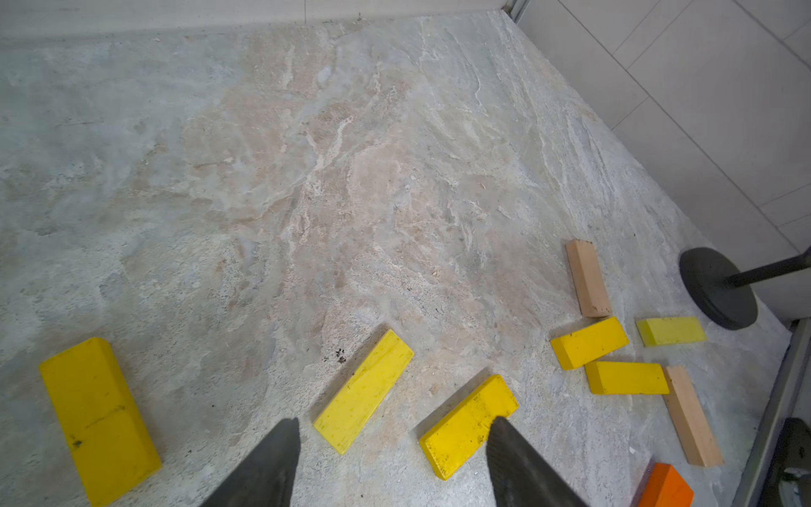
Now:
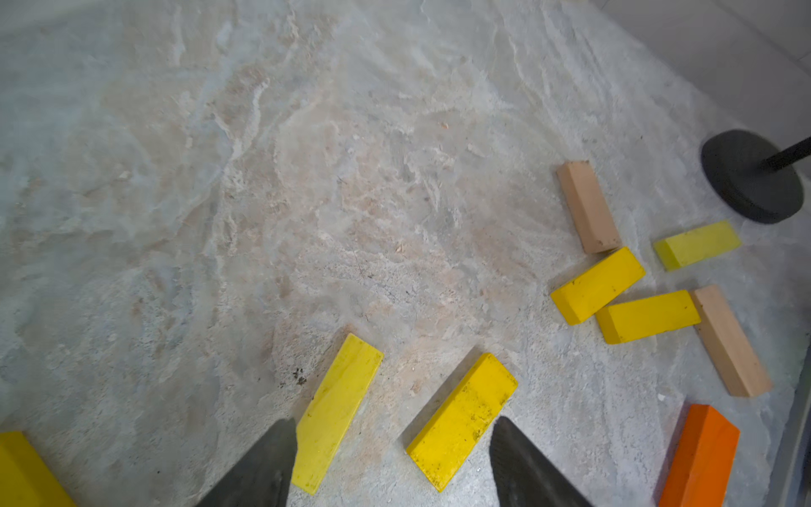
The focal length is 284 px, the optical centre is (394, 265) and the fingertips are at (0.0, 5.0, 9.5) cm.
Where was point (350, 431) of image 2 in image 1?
[375, 412]
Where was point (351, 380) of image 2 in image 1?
[386, 367]
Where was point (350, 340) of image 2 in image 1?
[389, 335]
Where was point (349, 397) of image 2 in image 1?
[382, 381]
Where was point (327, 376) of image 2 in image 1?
[367, 359]
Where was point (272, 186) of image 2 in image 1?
[342, 198]
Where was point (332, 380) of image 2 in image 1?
[371, 363]
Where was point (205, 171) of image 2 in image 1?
[292, 173]
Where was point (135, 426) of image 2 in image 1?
[201, 362]
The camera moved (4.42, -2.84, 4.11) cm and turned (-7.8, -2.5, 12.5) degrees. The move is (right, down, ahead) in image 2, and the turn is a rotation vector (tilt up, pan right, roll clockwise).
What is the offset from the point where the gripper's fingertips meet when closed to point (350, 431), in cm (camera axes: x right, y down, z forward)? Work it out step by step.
Match in image 1: (375, 412)
Lens distortion: small
Corrected for the turn = (375, 412) rotated by (7.8, 2.5, -12.5) degrees = (414, 366)
Disparity in y = 366 - 431 = -65 px
Pixels from centre = 366 - 265 = 101 px
Depth = (focal length * move down - pixels from centre * move ahead) / disparity = (284 * (-2.84) - 101 * 4.11) / (-65) = (-806.56 - 415.11) / (-65) = -1221.67 / (-65) = 18.8 cm
Right of the camera ~ -2.9 cm
Down from the camera ~ 10.3 cm
From the fingertips = (right, down, depth) - fingertips = (-2.9, 10.3, 18.8) - (0.0, 5.0, 9.5) = (-2.9, 5.3, 9.3) cm
If I closed now, would that point be between the fingertips? no
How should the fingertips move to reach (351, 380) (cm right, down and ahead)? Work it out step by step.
Match in image 1: (386, 367)
Lens distortion: small
Corrected for the turn = (386, 367) rotated by (7.8, 2.5, -12.5) degrees = (416, 324)
Disparity in x = 416 - 351 = 65 px
Pixels from centre = 416 - 394 = 22 px
Depth = (focal length * move right - pixels from centre * move ahead) / disparity = (284 * 4.42 - 22 * 4.11) / 65 = (1255.28 - 90.42) / 65 = 1164.86 / 65 = 17.9 cm
Right of the camera ~ -2.7 cm
Down from the camera ~ 6.8 cm
From the fingertips = (right, down, depth) - fingertips = (-2.7, 6.8, 17.9) - (0.0, 5.0, 9.5) = (-2.7, 1.8, 8.4) cm
If I closed now, would that point be between the fingertips? no
